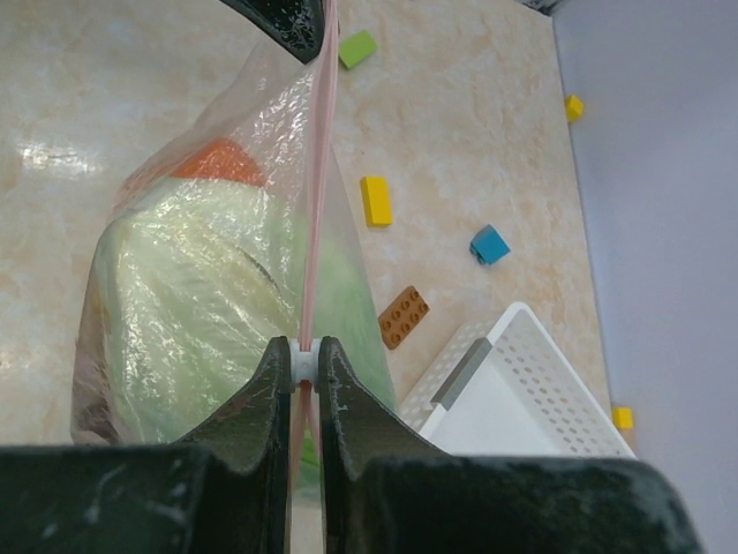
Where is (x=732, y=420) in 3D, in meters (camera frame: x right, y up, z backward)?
(0.406, -0.161, -0.592)

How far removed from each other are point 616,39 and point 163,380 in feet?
2.66

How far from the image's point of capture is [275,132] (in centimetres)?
17.5

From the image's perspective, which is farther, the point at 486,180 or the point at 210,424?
the point at 486,180

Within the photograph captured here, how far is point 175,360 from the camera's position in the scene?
0.497 ft

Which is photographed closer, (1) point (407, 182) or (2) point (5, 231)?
(2) point (5, 231)

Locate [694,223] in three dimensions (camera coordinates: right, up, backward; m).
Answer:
(0.394, 0.065, -0.640)

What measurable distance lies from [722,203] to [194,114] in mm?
600

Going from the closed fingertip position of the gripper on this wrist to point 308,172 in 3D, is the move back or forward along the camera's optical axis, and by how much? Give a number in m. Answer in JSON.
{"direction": "forward", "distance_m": 0.020}

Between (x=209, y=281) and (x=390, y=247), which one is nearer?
(x=209, y=281)

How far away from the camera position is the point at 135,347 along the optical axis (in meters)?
0.15

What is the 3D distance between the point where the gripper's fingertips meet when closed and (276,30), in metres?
0.11

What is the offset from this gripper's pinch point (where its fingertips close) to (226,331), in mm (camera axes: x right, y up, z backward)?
(-28, 4, -8)

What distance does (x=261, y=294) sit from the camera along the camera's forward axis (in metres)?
0.16

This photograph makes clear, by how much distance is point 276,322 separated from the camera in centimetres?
15.7

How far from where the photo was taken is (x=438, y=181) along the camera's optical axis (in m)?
0.58

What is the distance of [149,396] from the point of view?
147mm

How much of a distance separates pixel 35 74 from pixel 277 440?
0.42m

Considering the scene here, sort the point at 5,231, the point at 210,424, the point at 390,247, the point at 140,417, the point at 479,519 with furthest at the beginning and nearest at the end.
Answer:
the point at 390,247
the point at 5,231
the point at 140,417
the point at 210,424
the point at 479,519

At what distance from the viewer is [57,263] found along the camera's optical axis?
34.6 centimetres

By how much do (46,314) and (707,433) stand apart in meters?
0.70

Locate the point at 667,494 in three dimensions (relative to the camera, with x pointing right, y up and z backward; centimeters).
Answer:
(2.0, -1.4, -3.5)

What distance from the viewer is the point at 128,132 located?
0.40m

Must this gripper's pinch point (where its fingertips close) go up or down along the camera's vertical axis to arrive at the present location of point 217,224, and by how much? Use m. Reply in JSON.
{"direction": "up", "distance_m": 0.039}

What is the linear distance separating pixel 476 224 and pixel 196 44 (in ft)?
1.18

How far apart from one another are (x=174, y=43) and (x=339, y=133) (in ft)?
0.58

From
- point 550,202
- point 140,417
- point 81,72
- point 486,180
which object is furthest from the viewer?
point 550,202
